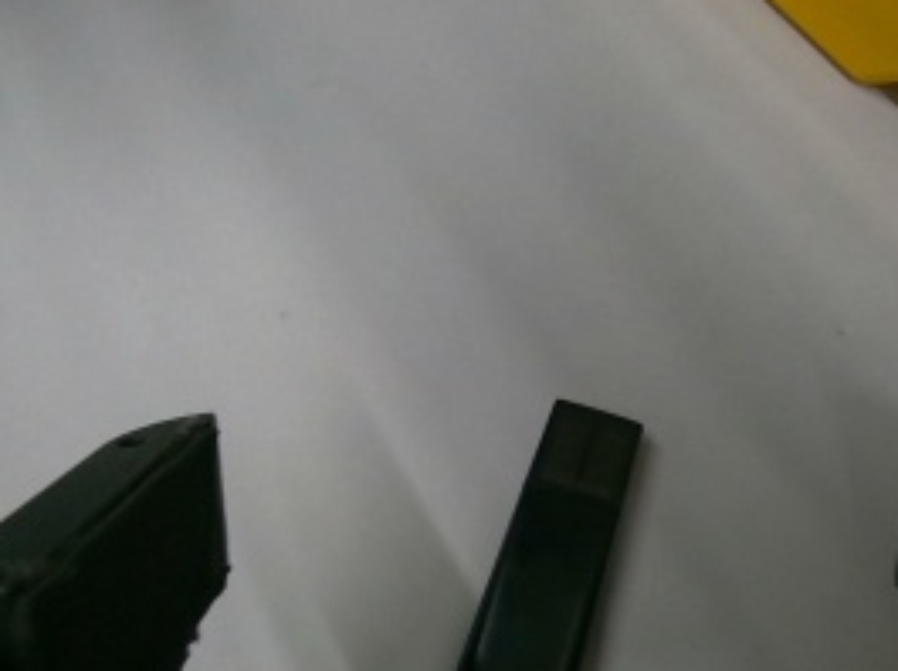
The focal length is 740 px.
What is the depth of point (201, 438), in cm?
8.1
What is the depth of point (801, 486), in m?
0.126
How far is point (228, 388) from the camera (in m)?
0.139
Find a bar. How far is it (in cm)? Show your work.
Position in the image: (540, 601)
Opposite edges: (489, 585), (592, 619)
Apparent size = √((592 - 489)² + (619 - 585)²) = 108 px
Real size ≈ 1.6 cm
Distance from the camera = focal length × real size / apparent size = 740 × 1.6 / 108 = 11.0 cm
